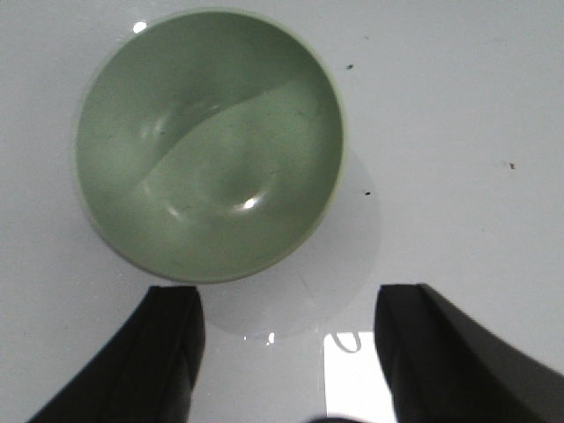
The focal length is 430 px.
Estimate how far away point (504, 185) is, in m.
0.27
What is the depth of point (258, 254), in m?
0.24
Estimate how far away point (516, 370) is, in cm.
7.6
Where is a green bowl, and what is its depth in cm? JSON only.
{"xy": [210, 134], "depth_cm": 27.5}
